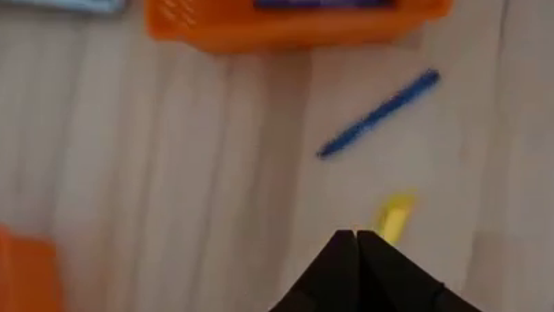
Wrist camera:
Give the depth of the surface at [324, 73] relative to the camera.

27.6 centimeters

How far apart, point to point, are the surface at [25, 67] and the surface at [473, 219]?

29.3 centimeters

Determine the distance from the surface at [267, 211] to the surface at [179, 268].

6.3 centimeters

Is the camera closer to the surface at [25, 67] than to the surface at [473, 219]?

nope

Work out how far the surface at [267, 211] is from the camera's viewpoint.

27.0 centimeters

Estimate depth: the surface at [530, 156].

25.7 centimeters

How far does the surface at [179, 268] lie from the point of view of this shot?

27.1 centimeters

Need depth of the surface at [178, 67] from the camera.

28.5 centimeters

